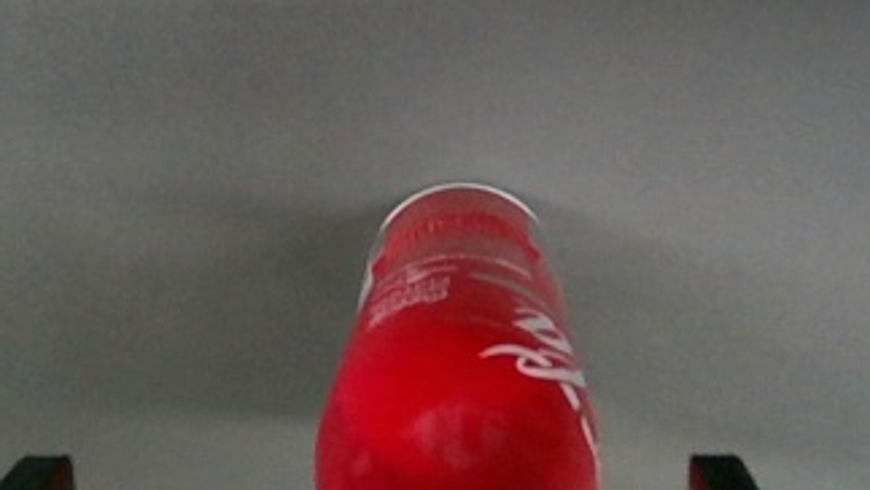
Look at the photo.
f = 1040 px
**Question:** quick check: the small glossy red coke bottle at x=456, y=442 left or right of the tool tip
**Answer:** Right, I think.

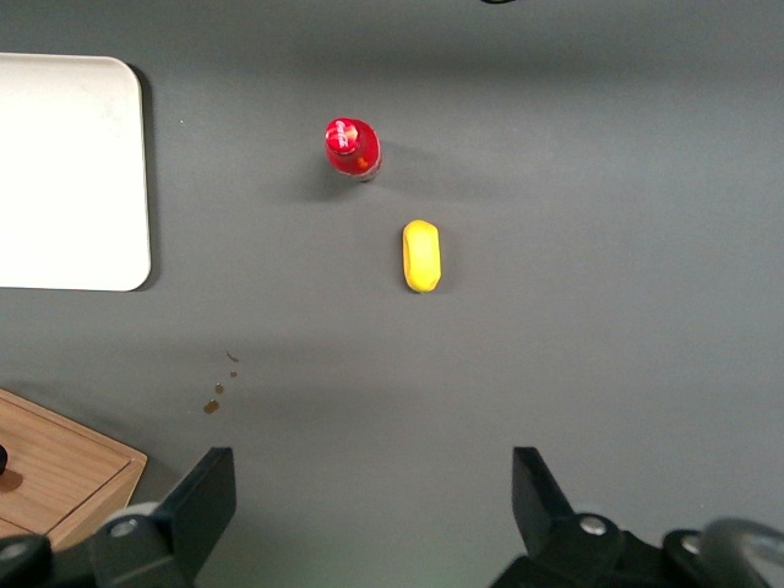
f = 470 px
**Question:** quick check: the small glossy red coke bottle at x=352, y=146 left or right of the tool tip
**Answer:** Left, I think.

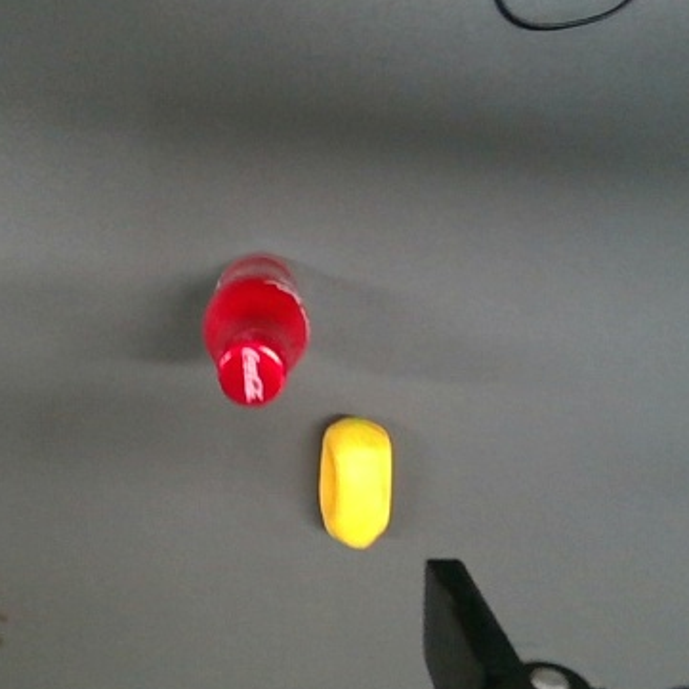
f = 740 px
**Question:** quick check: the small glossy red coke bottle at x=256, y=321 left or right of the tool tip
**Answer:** Right, I think.

